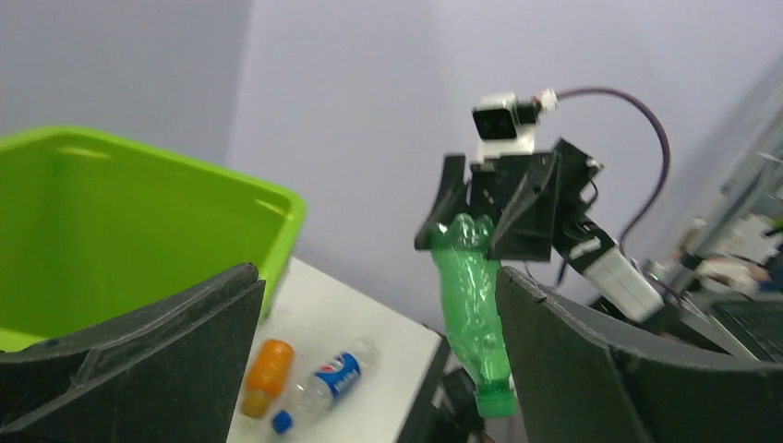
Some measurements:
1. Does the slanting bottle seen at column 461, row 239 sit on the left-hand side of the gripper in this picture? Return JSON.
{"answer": false}
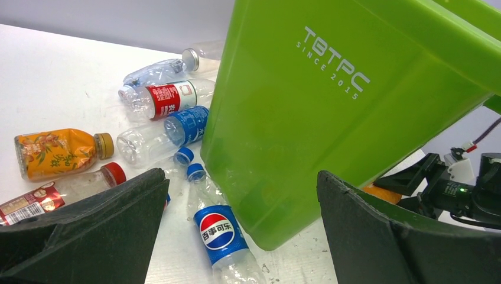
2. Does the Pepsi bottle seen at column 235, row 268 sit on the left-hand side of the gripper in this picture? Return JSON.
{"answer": true}
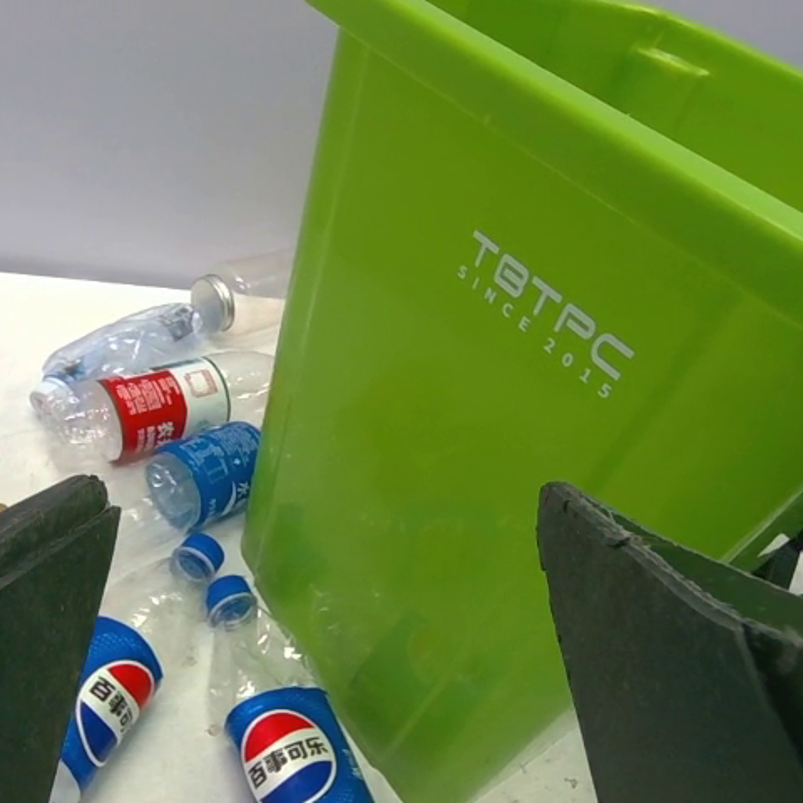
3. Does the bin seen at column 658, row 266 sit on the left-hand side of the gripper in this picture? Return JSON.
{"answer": false}
